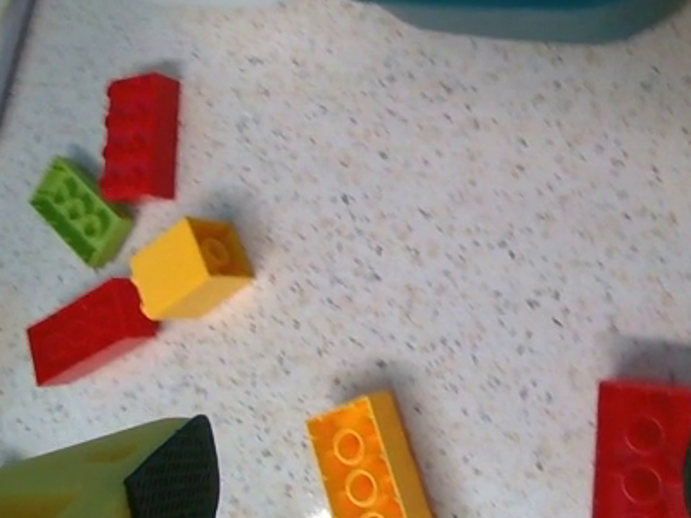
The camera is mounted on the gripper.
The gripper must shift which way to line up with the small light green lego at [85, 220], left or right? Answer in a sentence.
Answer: The small light green lego at [85, 220] lies to the gripper's left.
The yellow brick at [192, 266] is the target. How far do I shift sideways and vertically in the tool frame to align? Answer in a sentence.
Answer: To line the gripper up with the yellow brick at [192, 266] in its own frame, it should move 11.0 centimeters to the left and 8.4 centimeters down.
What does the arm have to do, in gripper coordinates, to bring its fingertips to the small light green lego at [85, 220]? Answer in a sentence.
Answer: The TCP reaches the small light green lego at [85, 220] after a tool-frame translation of 18.9 centimeters to the left, 9.4 centimeters down and 24.4 centimeters forward.
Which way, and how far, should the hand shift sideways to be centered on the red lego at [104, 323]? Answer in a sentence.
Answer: The left-right offset of the red lego at [104, 323] with respect to the end effector is 16.4 centimeters to the left.
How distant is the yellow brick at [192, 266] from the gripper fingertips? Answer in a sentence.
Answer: The Euclidean distance from the gripper fingertips to the yellow brick at [192, 266] is 22.8 centimeters.
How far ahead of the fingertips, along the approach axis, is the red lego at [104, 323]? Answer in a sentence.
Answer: Looking down the gripper's axis, the fingertips are behind the red lego at [104, 323] by 19.6 centimeters.
